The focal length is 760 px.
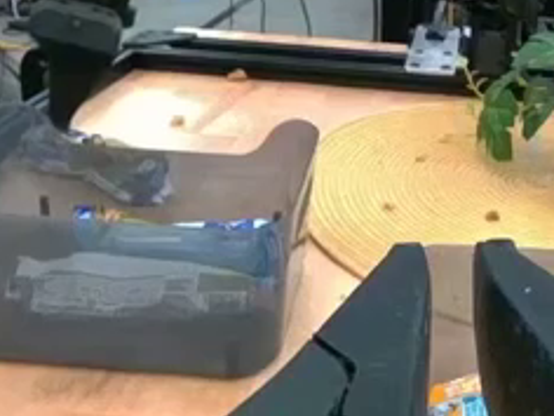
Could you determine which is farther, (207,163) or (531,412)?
(207,163)

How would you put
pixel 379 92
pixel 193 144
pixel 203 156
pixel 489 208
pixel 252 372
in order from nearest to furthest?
pixel 252 372, pixel 203 156, pixel 489 208, pixel 193 144, pixel 379 92

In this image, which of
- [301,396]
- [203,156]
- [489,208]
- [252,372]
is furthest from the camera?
[489,208]

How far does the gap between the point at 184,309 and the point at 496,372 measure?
10.71 inches

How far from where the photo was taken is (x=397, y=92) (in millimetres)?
740

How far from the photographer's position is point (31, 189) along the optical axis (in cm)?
48.5

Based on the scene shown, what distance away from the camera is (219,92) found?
0.744 meters

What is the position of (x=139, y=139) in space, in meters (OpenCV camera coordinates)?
(-0.111, -0.057, 0.642)

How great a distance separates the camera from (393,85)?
75.1cm

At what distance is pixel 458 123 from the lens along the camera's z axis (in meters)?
0.655

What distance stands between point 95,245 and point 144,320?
0.043 m

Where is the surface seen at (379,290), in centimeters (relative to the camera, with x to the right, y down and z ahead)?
(1.2, 0.9, 8.9)

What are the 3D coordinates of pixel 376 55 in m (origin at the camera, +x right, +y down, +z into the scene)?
(0.108, -0.164, 0.802)

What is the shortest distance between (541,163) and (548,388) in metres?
0.541

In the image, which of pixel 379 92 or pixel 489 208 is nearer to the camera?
pixel 489 208

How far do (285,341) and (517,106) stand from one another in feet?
0.846

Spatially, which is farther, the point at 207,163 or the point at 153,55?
the point at 153,55

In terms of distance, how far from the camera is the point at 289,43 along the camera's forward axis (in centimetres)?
84.6

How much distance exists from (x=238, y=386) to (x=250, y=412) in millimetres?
313

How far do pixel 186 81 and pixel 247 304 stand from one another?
0.468m

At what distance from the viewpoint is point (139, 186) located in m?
0.472

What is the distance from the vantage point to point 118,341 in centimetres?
36.9

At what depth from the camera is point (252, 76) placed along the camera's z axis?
31.08 inches
